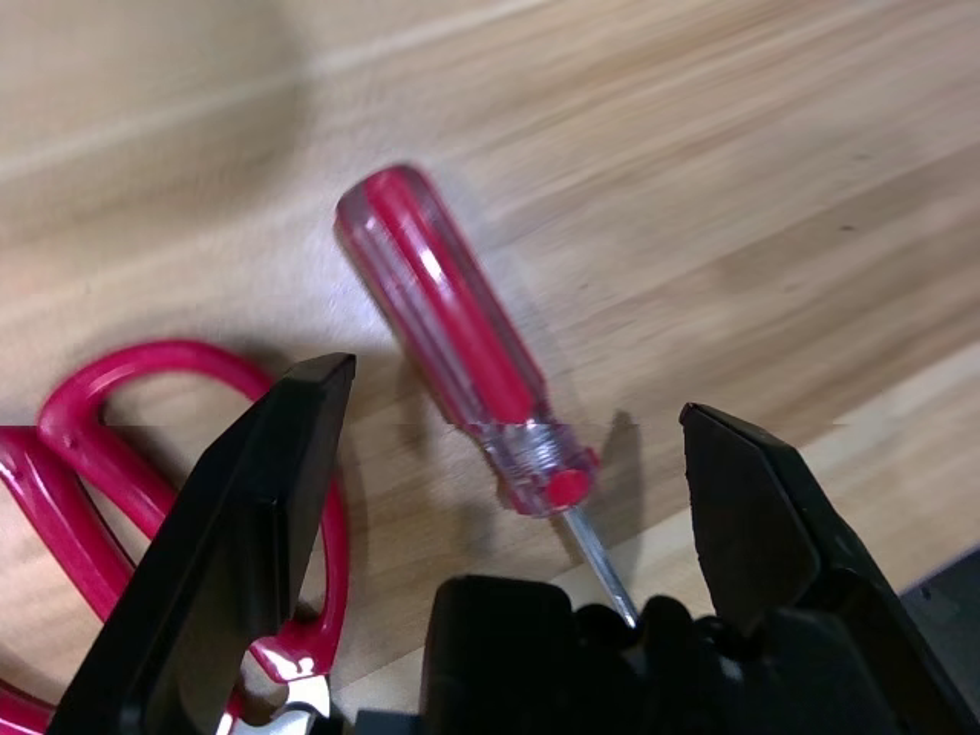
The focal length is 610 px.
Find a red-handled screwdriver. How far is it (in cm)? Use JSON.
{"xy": [460, 345], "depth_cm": 12.6}
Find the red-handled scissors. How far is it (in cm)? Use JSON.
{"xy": [138, 444], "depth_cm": 13.5}
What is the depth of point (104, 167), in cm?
13.4
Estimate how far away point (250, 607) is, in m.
0.083
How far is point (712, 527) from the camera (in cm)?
10.9
